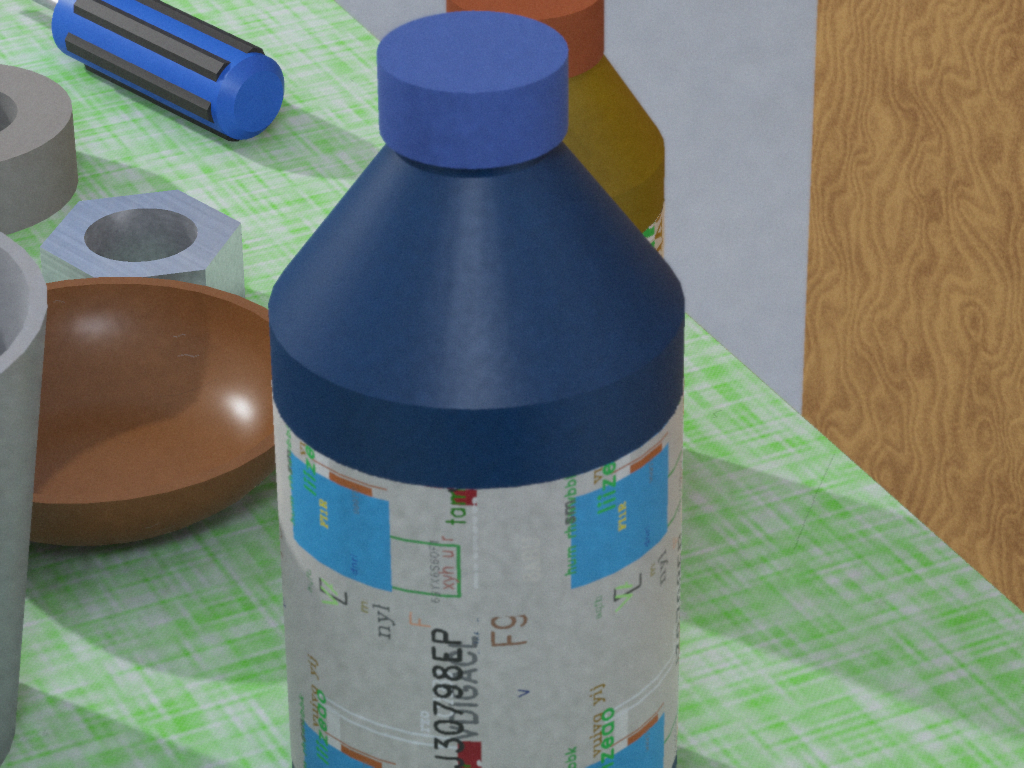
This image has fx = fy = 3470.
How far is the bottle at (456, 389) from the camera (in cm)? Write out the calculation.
Actual span ≈ 6.7 cm
Opposite edges: (272, 389), (683, 389)
Apparent span = 683 - 272 = 411 px
Depth = focal length × actual span / apparent span = 3470 × 6.7 / 411 = 56.6 cm
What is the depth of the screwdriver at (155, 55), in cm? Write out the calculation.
Actual span ≈ 2.4 cm
Opposite edges: (136, 94), (178, 9)
Apparent span = √((178 - 136)² + (94 - 9)²) = 95 px
Depth = focal length × actual span / apparent span = 3470 × 2.4 / 95 = 87.7 cm
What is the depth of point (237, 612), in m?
0.670
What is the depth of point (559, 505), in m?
0.548
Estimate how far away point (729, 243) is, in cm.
232.2
